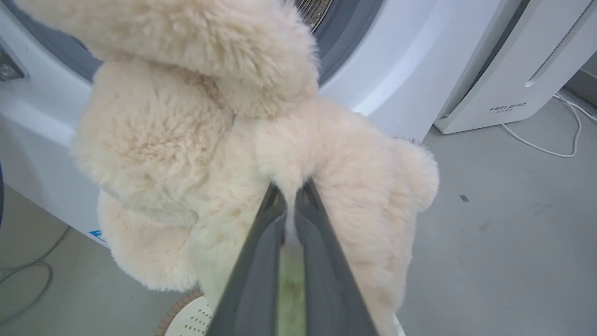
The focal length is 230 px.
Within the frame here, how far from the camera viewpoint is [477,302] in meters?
0.426

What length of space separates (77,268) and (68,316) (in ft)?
0.306

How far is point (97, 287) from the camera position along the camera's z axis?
0.441m

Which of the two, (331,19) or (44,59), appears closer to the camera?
(44,59)

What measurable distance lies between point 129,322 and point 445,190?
0.757 meters

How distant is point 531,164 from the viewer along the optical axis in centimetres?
65.7

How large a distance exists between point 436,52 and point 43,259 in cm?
81.8

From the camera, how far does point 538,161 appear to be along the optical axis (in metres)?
0.664

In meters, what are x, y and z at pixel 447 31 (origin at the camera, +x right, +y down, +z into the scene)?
(0.170, -0.147, 0.249)

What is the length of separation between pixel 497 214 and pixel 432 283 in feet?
0.890

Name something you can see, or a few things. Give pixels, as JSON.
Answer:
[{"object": "white cable", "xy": [544, 149]}, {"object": "plush toy", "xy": [187, 140]}]

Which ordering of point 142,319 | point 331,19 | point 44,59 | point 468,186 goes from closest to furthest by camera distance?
point 44,59
point 331,19
point 142,319
point 468,186

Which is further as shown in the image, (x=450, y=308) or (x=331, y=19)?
(x=450, y=308)

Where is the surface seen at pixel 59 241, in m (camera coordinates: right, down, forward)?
(-0.533, 0.179, 0.497)

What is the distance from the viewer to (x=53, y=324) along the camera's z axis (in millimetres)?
398

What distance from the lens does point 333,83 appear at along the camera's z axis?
29.4cm

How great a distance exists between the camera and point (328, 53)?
0.869 ft

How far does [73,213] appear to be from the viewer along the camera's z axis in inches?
13.79
